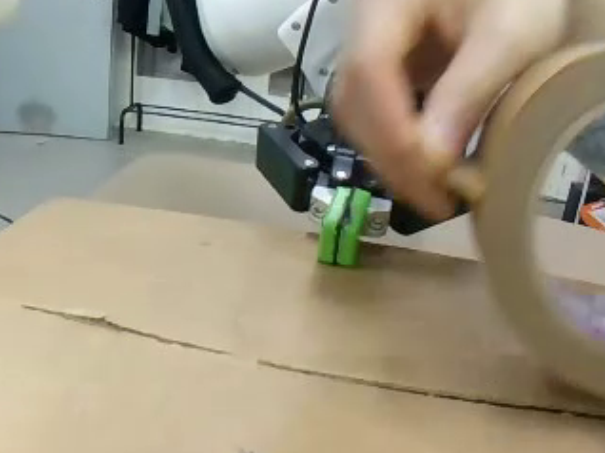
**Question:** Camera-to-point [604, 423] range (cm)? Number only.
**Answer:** 21.9

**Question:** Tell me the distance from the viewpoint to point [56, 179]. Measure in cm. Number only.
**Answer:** 324.6

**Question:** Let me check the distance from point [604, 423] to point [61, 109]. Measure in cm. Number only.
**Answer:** 400.9

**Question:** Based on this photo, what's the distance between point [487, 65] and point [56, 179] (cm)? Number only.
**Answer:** 329.9

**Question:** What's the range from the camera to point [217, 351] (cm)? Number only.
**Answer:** 23.1

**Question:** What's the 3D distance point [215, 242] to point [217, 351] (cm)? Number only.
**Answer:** 10.2

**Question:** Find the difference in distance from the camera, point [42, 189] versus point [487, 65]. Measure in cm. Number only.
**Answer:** 286.4

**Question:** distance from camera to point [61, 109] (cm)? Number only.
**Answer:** 384.4

